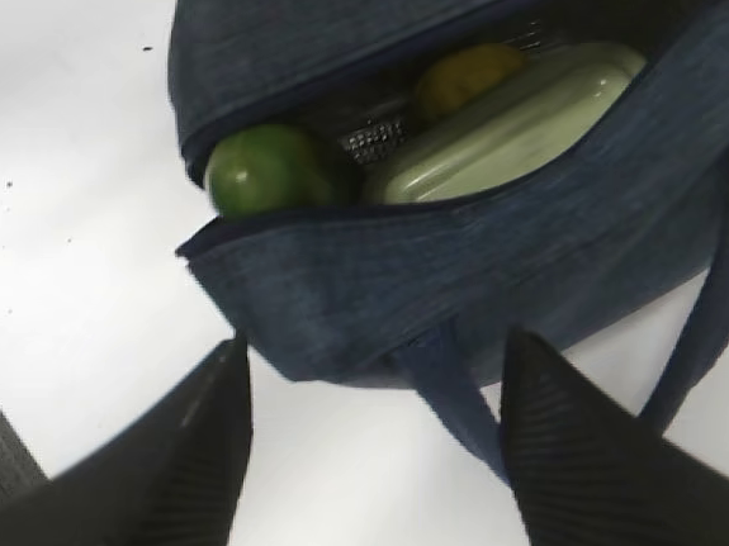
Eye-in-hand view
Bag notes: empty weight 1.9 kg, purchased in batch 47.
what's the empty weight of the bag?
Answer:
1.9 kg
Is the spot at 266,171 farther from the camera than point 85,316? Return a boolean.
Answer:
false
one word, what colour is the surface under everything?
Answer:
white
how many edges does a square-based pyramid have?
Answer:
8 edges
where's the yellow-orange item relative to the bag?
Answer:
It's inside the bag, next to the long pale item.
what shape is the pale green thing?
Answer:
long with rounded edges
